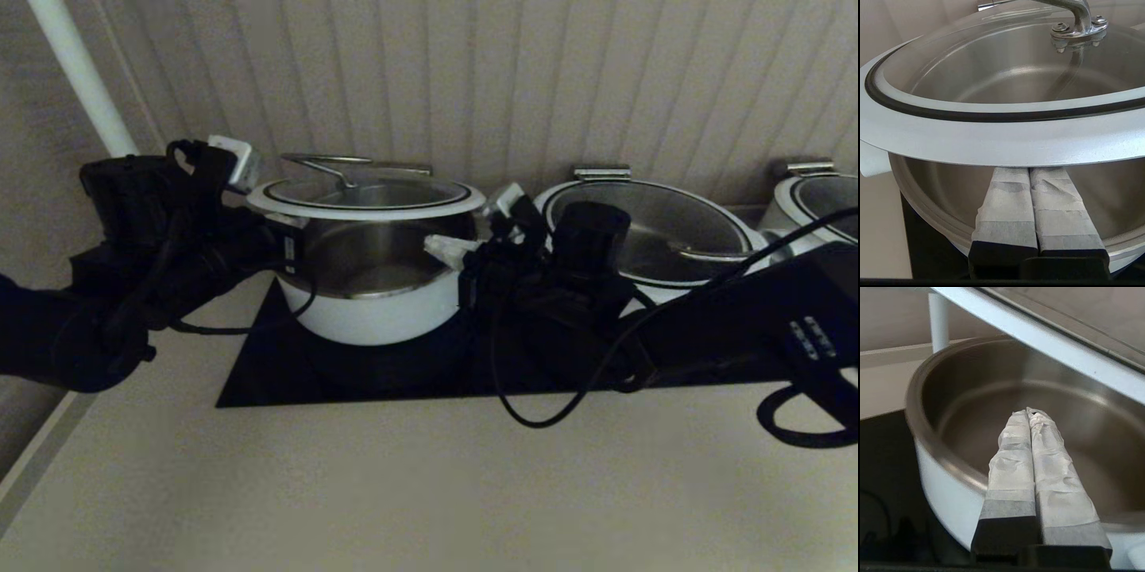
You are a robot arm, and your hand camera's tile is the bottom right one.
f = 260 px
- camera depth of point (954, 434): 32.6 centimeters
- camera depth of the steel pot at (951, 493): 19.2 centimeters
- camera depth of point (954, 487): 18.4 centimeters
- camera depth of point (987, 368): 36.0 centimeters
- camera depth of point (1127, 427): 33.8 centimeters
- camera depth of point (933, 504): 23.9 centimeters
